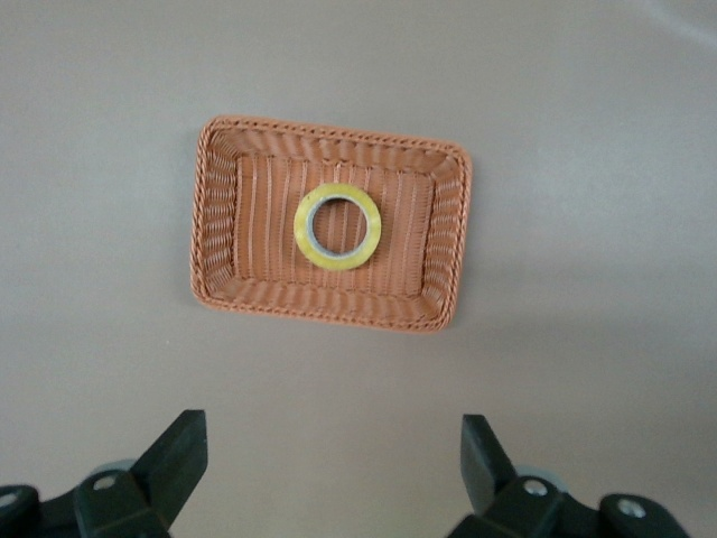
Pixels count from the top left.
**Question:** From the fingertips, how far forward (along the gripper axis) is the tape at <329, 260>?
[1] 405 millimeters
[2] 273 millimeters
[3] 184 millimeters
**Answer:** [1]

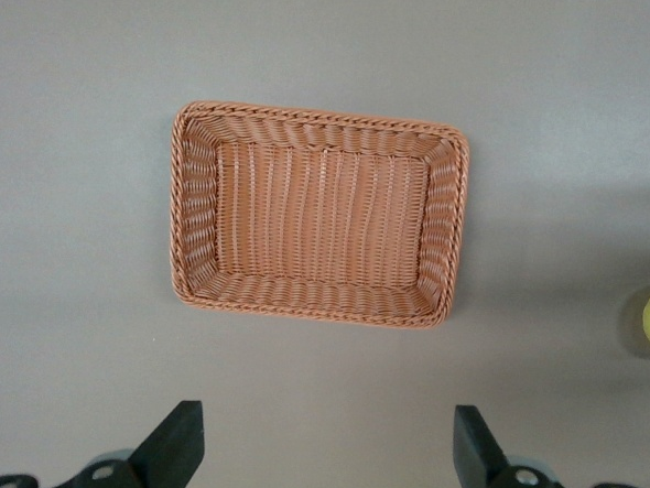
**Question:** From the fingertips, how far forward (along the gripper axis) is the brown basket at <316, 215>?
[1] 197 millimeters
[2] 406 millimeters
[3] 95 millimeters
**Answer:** [2]

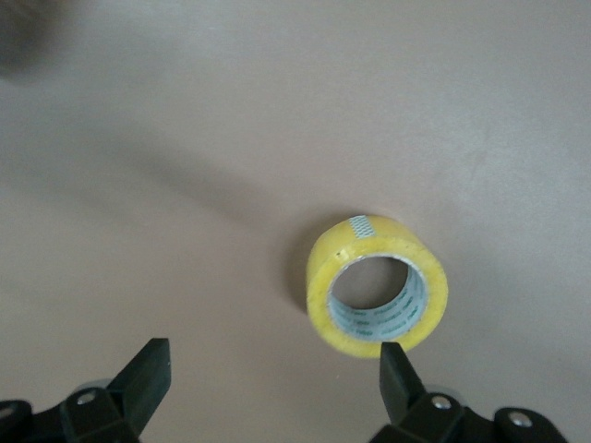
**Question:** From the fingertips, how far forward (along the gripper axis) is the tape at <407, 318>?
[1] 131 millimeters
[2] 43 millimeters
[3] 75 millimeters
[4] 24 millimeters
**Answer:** [1]

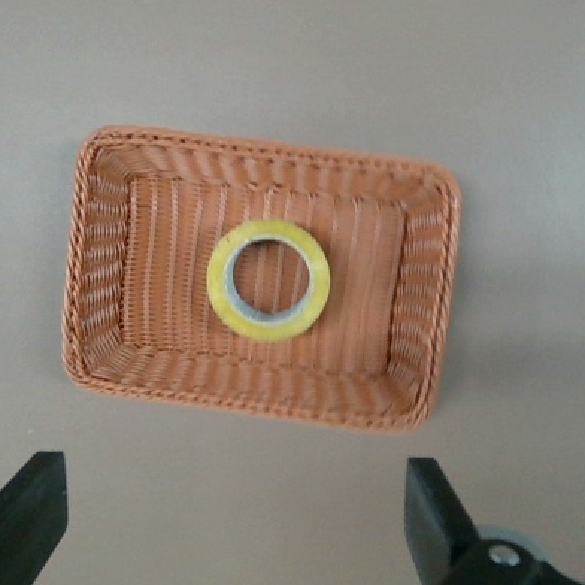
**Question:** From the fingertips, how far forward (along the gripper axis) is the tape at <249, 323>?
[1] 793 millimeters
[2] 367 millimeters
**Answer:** [2]

